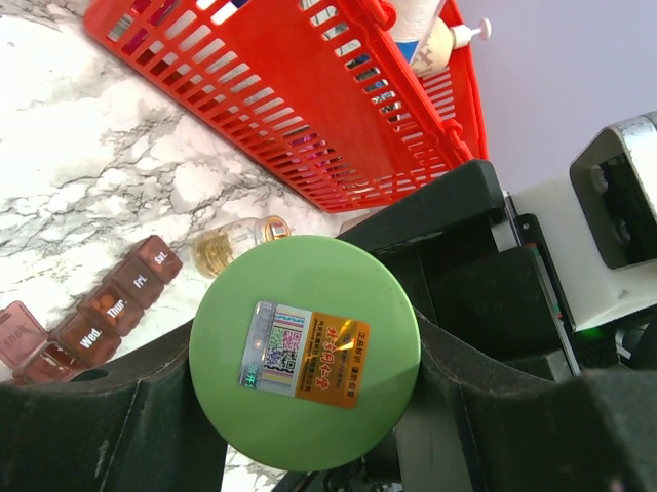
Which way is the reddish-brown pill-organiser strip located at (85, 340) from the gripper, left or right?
Left
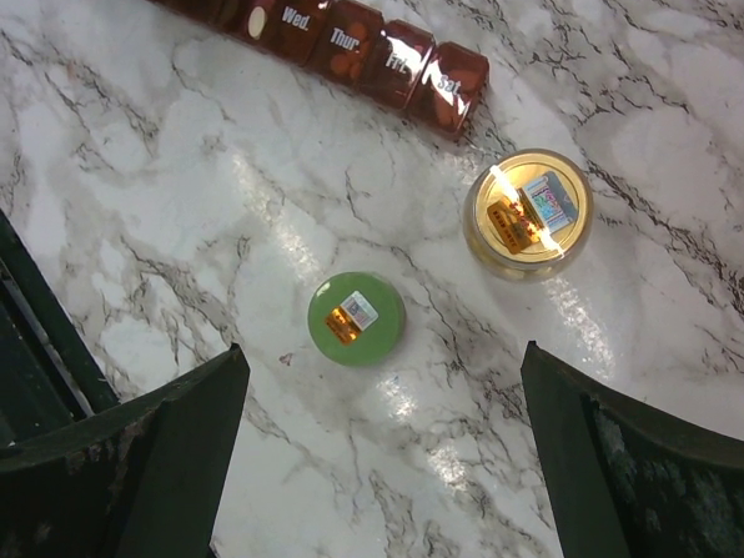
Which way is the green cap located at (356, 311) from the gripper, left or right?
Left
